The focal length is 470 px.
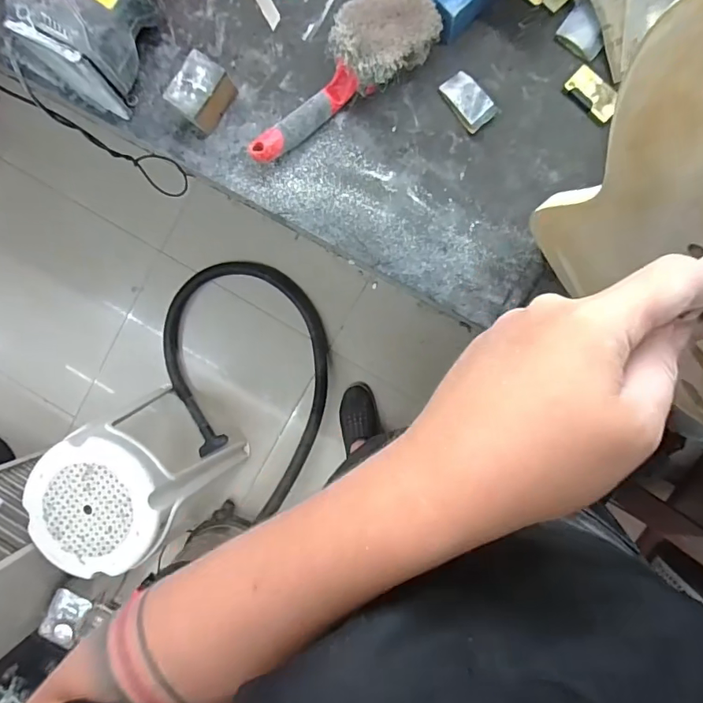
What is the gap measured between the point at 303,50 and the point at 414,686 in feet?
2.28

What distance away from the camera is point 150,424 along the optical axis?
1403 mm

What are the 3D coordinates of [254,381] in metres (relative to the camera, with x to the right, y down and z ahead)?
(-0.294, 0.089, 1.422)

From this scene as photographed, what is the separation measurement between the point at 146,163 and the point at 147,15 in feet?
2.08

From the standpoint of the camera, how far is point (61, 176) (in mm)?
1388

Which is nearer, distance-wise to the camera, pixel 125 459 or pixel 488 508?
pixel 488 508

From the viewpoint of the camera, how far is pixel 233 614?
230mm

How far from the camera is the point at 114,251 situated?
1.44m

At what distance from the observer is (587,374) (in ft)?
0.59

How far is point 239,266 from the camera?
1.43 meters

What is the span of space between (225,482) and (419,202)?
107.8cm

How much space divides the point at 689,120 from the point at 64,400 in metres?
1.70

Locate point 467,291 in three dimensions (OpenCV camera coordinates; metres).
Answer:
(0.154, -0.079, 0.625)

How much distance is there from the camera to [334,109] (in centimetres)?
61.5

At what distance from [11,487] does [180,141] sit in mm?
1070

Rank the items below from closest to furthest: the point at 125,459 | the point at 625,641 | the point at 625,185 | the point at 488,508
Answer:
the point at 488,508
the point at 625,641
the point at 625,185
the point at 125,459

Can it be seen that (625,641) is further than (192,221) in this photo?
No

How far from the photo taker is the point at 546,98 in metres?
0.60

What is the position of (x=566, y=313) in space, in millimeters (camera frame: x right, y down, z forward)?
(87, -15, 191)

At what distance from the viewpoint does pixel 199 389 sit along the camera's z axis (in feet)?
4.71

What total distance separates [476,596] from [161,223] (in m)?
1.45

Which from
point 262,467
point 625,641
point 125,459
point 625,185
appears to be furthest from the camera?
point 262,467

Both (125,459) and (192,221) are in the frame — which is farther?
(192,221)
